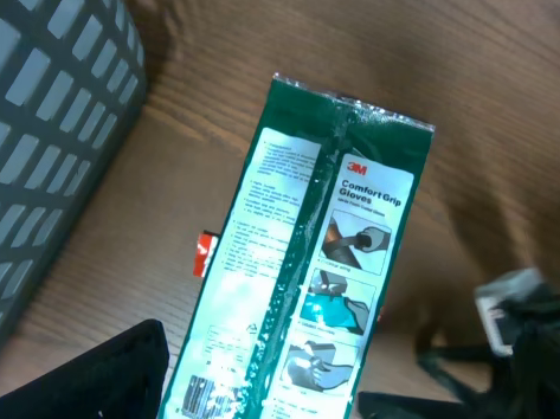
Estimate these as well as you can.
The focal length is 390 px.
How far must I push the gripper forward so the fingertips line up with the pale green packet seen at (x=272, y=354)?
A: 2.5 in
B: 5.4 in
C: 1.2 in
B
What's the sideways correction so the jaws line up with the pale green packet?
A: right 1.9 in
B: left 1.9 in
B
wrist view, fingers at the grey plastic lattice basket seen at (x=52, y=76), up or down?
A: down
B: up
B
Is the grey plastic lattice basket located on the left relative to the gripper in this image?
A: Yes
B: No
A
